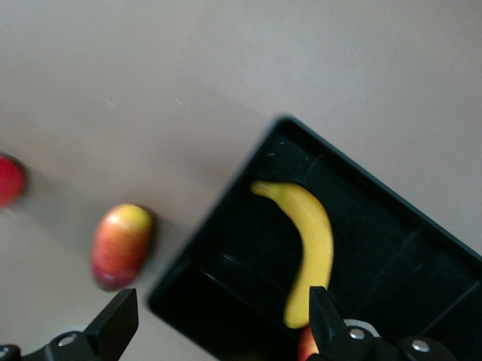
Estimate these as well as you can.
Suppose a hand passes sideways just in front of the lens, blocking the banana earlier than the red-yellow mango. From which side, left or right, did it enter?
Right.
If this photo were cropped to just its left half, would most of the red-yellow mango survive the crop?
Yes.
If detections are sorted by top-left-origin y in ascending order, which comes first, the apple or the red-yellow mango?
The red-yellow mango.
